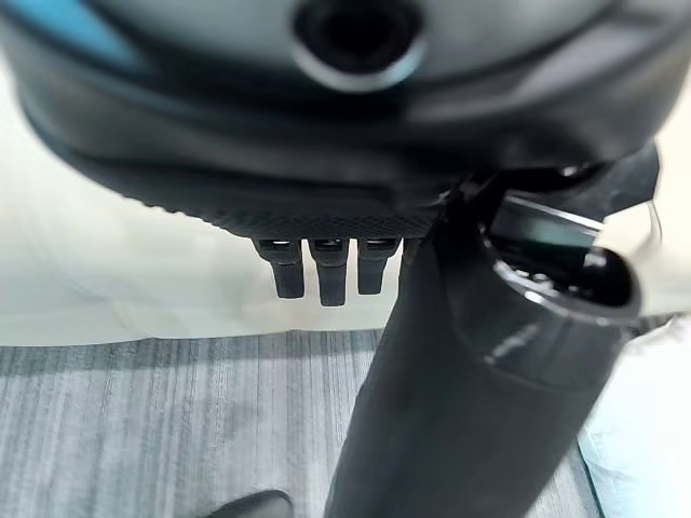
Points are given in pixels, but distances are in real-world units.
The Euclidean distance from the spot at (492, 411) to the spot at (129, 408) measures 66.1 cm.
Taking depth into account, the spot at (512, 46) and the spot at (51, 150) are 8.1 cm apart.
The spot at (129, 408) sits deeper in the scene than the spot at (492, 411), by 47.9 cm.
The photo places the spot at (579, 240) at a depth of 5.9 cm.
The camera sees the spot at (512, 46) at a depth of 4.3 cm.
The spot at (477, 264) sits 6.1 cm from the camera.
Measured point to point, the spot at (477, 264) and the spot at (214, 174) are 5.2 cm apart.
